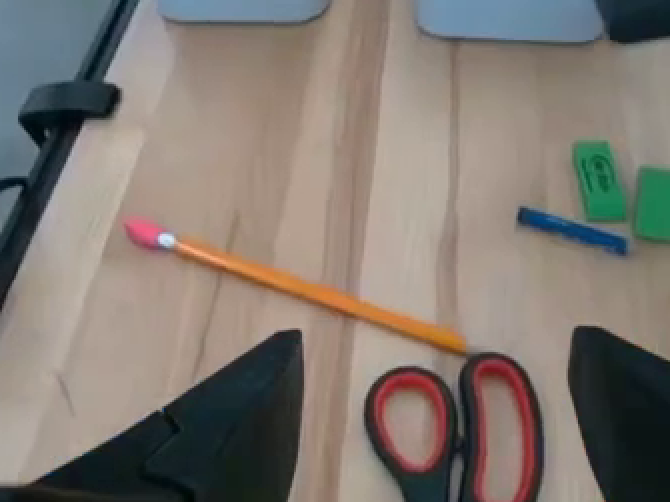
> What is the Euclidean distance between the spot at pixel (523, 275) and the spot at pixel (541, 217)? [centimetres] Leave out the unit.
3.3
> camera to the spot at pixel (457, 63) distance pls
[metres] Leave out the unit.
0.398
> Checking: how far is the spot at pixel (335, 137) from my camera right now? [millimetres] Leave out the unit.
377
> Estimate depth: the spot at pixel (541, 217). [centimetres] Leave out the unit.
32.1
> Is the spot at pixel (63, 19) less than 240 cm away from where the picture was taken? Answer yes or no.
yes
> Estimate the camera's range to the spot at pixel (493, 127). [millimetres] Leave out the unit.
366
